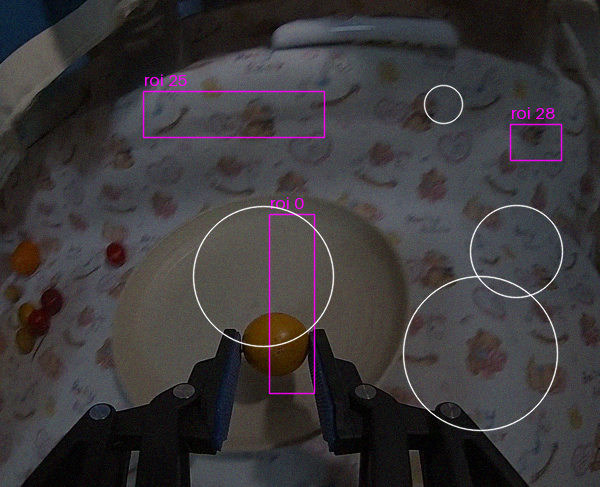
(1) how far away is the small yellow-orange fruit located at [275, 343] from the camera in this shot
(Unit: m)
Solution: approx. 0.109 meters
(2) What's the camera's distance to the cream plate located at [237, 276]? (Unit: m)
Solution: approx. 0.204 meters
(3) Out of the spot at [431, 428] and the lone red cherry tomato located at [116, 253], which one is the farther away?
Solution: the lone red cherry tomato located at [116, 253]
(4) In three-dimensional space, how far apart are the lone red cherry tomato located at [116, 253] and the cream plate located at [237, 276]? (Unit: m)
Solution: approx. 0.136 meters
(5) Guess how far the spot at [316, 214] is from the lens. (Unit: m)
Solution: approx. 0.225 meters
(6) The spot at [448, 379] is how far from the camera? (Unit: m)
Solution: approx. 0.134 meters
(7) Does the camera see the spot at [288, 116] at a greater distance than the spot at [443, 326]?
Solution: yep
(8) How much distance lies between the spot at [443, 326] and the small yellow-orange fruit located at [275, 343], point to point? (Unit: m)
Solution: approx. 0.115 meters
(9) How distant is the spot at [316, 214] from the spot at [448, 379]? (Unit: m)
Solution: approx. 0.153 meters
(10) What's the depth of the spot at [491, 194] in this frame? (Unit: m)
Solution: approx. 0.231 meters
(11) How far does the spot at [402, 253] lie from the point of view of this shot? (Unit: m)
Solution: approx. 0.210 meters
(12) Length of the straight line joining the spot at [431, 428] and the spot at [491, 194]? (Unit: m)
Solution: approx. 0.247 meters
